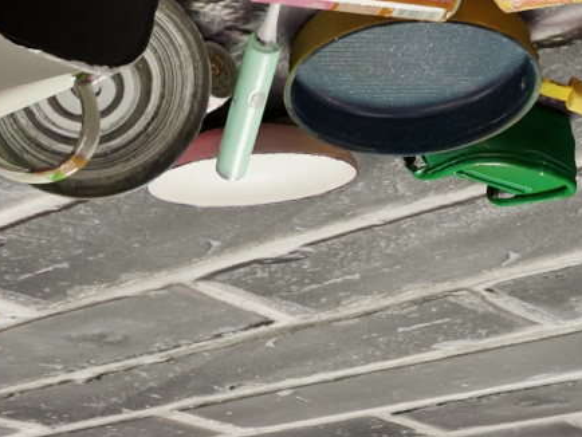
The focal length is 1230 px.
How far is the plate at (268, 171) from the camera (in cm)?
110.4
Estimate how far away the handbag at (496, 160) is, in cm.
108.7
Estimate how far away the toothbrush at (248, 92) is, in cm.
92.7
